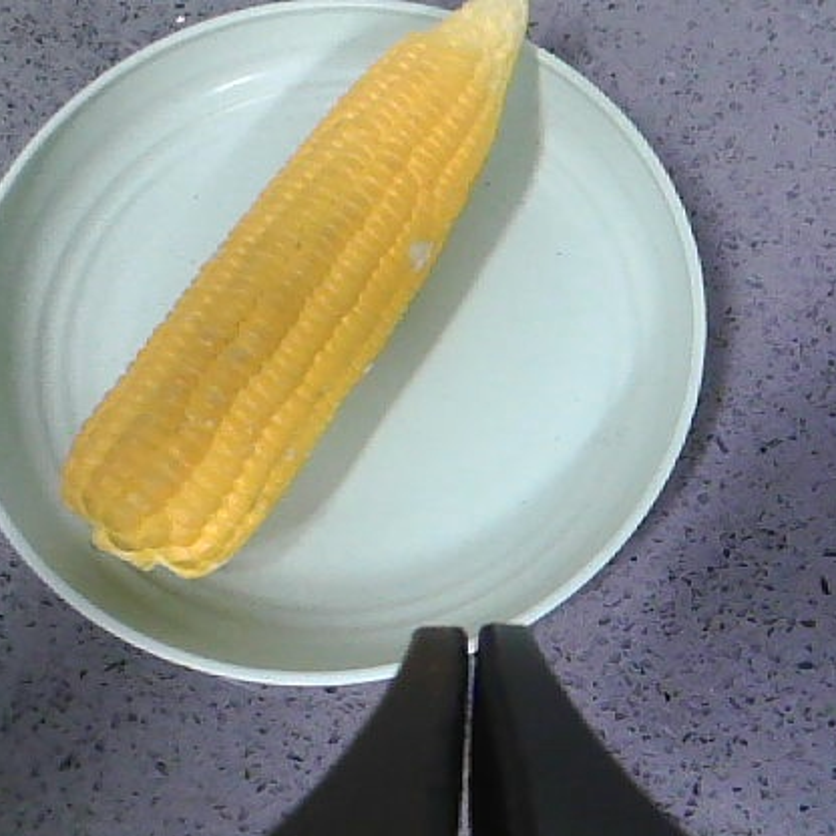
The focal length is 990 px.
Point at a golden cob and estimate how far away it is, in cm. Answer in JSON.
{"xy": [218, 412], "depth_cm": 22.7}
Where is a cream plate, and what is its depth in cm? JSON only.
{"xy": [507, 441], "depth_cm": 27.1}
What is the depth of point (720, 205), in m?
0.300
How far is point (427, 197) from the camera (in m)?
0.250
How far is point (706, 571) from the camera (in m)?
0.266
